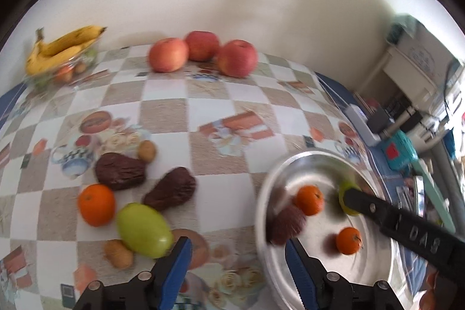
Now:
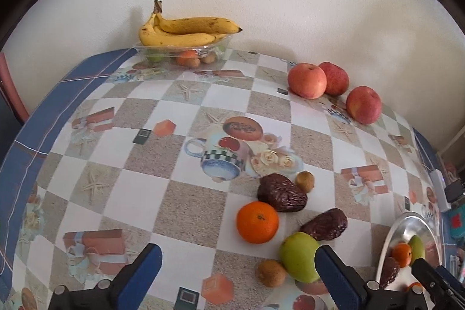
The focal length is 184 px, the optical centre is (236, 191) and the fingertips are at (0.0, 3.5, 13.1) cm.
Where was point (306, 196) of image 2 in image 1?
[143, 165]
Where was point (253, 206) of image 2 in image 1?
[86, 190]
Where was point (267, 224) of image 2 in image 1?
[95, 203]
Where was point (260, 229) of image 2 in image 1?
[91, 210]
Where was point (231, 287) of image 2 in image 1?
[94, 276]
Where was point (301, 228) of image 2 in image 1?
[144, 200]
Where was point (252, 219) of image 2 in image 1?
[84, 203]
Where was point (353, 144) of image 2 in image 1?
[217, 98]
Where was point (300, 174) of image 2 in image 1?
[140, 145]
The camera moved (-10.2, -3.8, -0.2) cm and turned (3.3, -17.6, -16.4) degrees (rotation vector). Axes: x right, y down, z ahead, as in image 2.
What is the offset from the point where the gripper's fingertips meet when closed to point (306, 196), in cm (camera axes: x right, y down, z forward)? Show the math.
Same point in image 1: (143, 165)
Lens distortion: too large to triangulate
Depth ≈ 18.4 cm
Right of the camera ≈ 7.3 cm
Down from the camera ≈ 0.6 cm
Offset = (right, down, depth) − fingertips = (7.3, 0.6, 18.4) − (0.0, 3.5, 13.1) = (7.3, -2.9, 5.3) cm
Between the fingers? no
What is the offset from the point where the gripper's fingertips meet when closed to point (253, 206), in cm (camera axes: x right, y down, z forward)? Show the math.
Same point in image 1: (86, 190)
Lens distortion: too large to triangulate
Depth ≈ 16.2 cm
Right of the camera = (x − centre x) × depth ÷ focal length = (253 − 236) × 16.2 ÷ 184 = 1.5 cm
Down from the camera = (y − centre y) × depth ÷ focal length = (206 − 191) × 16.2 ÷ 184 = 1.3 cm
Offset = (right, down, depth) − fingertips = (1.5, 1.3, 16.2) − (0.0, 3.5, 13.1) = (1.5, -2.2, 3.1) cm
Between the fingers? no
